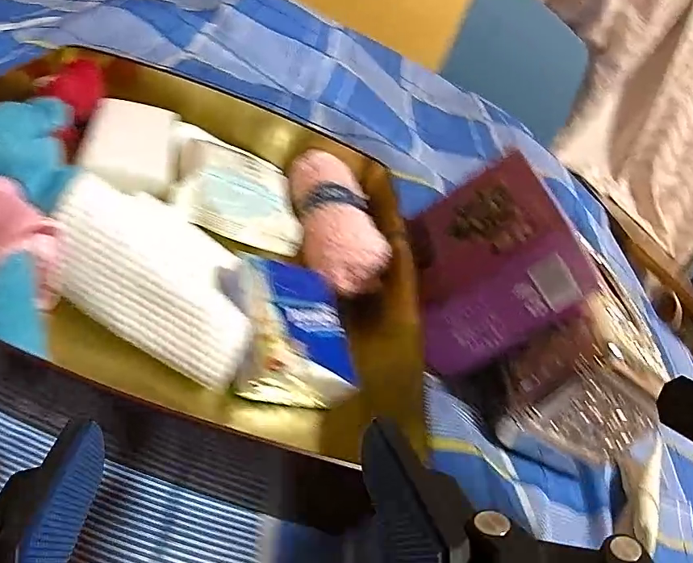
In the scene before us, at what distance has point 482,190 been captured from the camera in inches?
12.22

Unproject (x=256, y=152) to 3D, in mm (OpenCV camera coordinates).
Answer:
(-68, -101, 377)

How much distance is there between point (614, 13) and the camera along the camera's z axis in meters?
1.054

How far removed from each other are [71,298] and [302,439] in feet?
0.409

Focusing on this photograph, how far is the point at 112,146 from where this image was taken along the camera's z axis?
0.901ft

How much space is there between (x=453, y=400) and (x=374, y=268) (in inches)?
3.71

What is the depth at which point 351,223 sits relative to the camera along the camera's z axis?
0.309m

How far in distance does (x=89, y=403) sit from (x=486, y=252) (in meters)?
0.216

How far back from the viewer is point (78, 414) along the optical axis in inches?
5.80

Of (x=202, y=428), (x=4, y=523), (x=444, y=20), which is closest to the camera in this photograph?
(x=4, y=523)

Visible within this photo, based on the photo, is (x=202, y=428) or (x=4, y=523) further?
(x=202, y=428)

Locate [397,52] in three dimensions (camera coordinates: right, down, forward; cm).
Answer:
(12.4, -46.8, 95.2)

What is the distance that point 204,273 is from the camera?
0.211 metres

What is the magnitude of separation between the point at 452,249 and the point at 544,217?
63mm

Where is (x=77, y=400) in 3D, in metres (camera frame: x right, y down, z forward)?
(-0.087, 0.040, 0.142)

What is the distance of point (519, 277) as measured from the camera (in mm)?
259

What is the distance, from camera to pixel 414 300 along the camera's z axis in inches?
10.20

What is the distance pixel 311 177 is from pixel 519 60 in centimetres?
95.2

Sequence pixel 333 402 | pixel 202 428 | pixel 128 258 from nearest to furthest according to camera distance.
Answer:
pixel 202 428, pixel 128 258, pixel 333 402

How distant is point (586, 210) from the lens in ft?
2.597

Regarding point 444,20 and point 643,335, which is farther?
point 444,20

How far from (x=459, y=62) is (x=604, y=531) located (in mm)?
998

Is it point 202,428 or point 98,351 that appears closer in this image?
point 202,428
